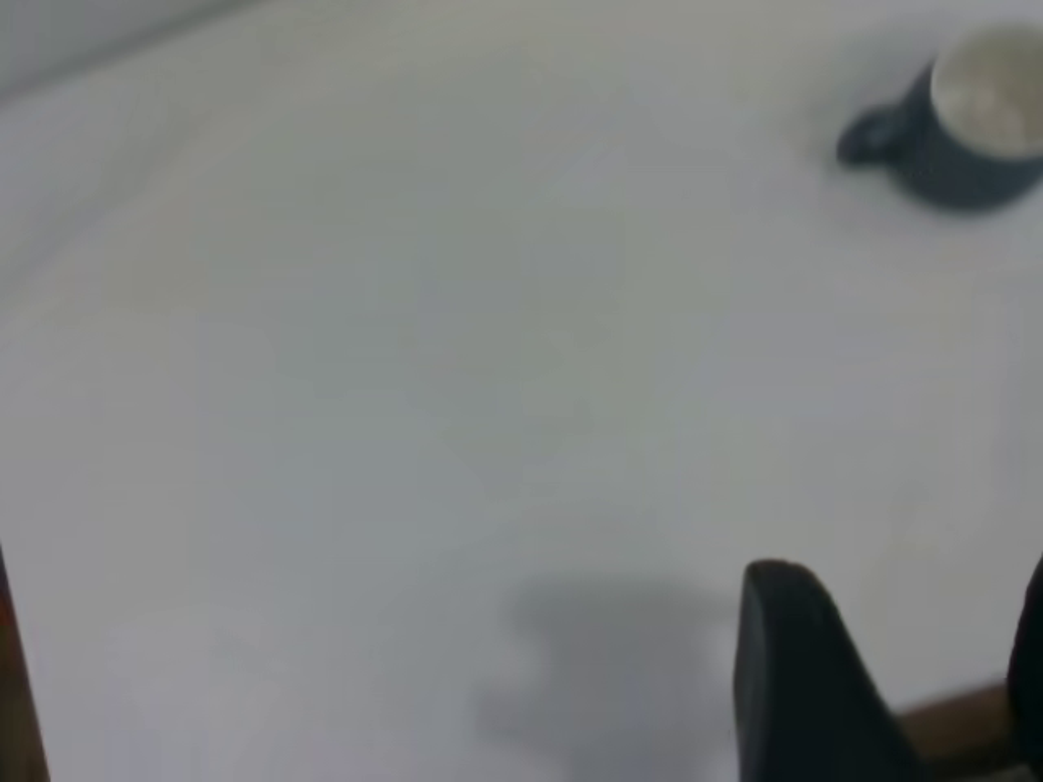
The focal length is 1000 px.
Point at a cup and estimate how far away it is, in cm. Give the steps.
Position in the image: (962, 142)
Edge pixels: (940, 56), (940, 206)
Apparent size = 206 - 56 = 150 px
Actual size ≈ 8.5 cm
Distance from the camera = focal length × actual size / apparent size = 1000 × 8.5 / 150 = 56.7 cm
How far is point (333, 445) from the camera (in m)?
0.613
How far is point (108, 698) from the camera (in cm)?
59.8
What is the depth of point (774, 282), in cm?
59.7
